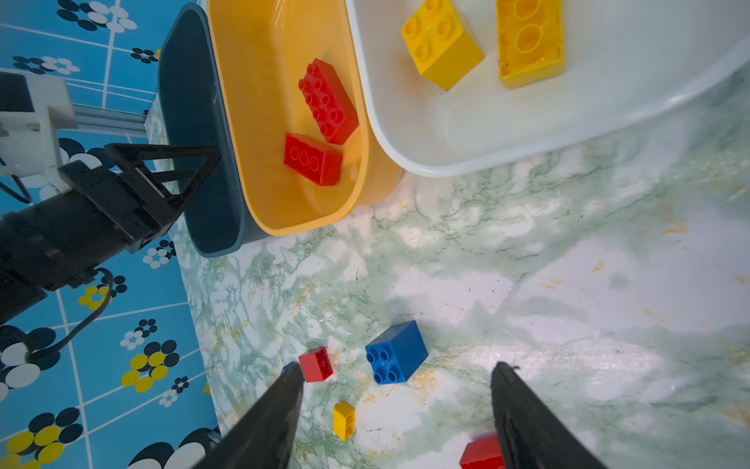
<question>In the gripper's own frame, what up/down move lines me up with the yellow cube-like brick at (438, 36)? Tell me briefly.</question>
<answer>Move the gripper 4.4 inches up.</answer>
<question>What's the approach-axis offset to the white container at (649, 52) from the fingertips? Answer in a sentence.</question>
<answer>The along-axis distance from the fingertips to the white container at (649, 52) works out to 3.6 inches.</answer>
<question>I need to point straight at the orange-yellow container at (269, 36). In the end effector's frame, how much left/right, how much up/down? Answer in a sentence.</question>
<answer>The gripper should go 5.2 inches to the left and 5.3 inches up.</answer>
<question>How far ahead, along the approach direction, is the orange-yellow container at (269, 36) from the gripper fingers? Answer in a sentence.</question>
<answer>In the pointing direction, the distance still to close between the jaws and the orange-yellow container at (269, 36) is 11.1 inches.</answer>
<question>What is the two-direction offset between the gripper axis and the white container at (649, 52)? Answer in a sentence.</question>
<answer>It's 5.1 inches to the right and 4.0 inches up in the gripper's frame.</answer>
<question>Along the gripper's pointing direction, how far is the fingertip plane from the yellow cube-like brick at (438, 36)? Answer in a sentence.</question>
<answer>Ignoring sideways offset, the yellow cube-like brick at (438, 36) is ahead of the fingertips along the tool axis by 4.5 inches.</answer>
